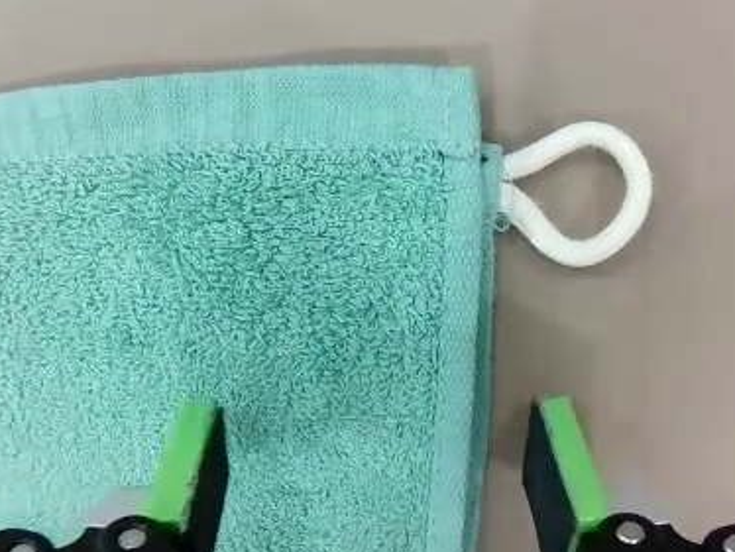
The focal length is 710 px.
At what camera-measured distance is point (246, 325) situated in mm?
155

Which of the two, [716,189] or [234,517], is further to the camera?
[234,517]

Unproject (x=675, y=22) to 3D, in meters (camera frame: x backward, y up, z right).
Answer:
(-0.127, 0.050, 0.062)

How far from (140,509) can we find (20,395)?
0.295 feet

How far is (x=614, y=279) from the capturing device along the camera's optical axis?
0.466 ft

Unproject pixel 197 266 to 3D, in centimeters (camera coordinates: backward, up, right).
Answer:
(-15.5, 0.2, -3.7)

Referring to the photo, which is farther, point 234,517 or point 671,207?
point 234,517

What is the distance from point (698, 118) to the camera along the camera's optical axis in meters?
0.130

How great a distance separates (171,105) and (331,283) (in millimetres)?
53

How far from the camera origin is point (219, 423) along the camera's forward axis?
5.38 inches

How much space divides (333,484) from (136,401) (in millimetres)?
52

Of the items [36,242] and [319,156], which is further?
[36,242]

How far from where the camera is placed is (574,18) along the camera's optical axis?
0.131 metres

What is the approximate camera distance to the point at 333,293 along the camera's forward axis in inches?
5.84

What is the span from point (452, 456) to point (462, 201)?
0.055m

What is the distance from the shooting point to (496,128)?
0.140 metres

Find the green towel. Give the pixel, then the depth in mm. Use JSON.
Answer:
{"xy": [122, 317], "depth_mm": 162}

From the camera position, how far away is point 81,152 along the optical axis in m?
0.158
